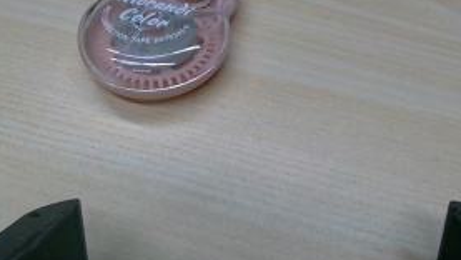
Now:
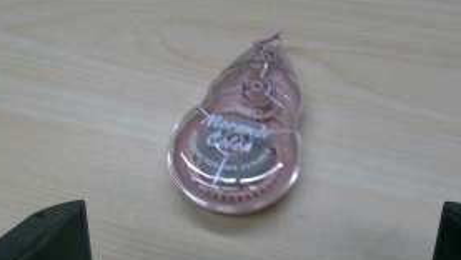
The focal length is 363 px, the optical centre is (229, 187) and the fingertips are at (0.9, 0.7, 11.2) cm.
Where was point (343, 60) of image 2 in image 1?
out of view
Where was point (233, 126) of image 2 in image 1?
[152, 3]
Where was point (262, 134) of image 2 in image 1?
[182, 11]
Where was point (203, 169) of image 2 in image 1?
[113, 43]
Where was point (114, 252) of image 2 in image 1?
[8, 136]
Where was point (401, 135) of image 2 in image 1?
[345, 36]
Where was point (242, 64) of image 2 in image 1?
out of view
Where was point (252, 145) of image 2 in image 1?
[170, 22]
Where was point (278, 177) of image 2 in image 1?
[202, 64]
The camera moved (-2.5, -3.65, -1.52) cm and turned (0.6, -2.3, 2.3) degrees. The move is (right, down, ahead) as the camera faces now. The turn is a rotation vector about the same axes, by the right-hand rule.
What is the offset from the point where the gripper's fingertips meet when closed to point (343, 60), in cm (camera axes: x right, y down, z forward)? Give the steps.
In image 1: out of view, so can't triangulate
Estimated depth ≈ 17.3 cm
Right of the camera = (x − centre x) × depth ÷ focal length = (343 − 229) × 17.3 ÷ 363 = 5.4 cm
Down from the camera = (y − centre y) × depth ÷ focal length = (60 − 187) × 17.3 ÷ 363 = -6.1 cm
Offset = (right, down, depth) − fingertips = (5.4, -6.1, 17.3) − (0.9, 0.7, 11.2) = (4.5, -6.8, 6.1) cm
Would closing now pinch that exact spot? no
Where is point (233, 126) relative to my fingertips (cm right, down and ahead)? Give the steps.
In image 1: (152, 3)
Lens distortion: small
Without the rotation = (152, 3) rotated by (-0.6, 2.3, -2.3) degrees = (160, 12)
Shift in y = 12 − 126 = -114 px
Pixels from centre = 12 − 187 = -175 px
Depth = (focal length × move down − pixels from centre × move ahead) ÷ shift = (363 × (-3.65) − (-175) × (-1.52)) ÷ (-114) = (-1324.95 − 266) ÷ (-114) = -1590.95 ÷ (-114) = 14.0 cm
Right of the camera = (x − centre x) × depth ÷ focal length = (233 − 229) × 14.0 ÷ 363 = 0.2 cm
Down from the camera = (y − centre y) × depth ÷ focal length = (126 − 187) × 14.0 ÷ 363 = -2.4 cm
Offset = (right, down, depth) − fingertips = (0.2, -2.4, 14.0) − (0.9, 0.7, 11.2) = (-0.7, -3.1, 2.8) cm
Would closing now pinch that exact spot? no
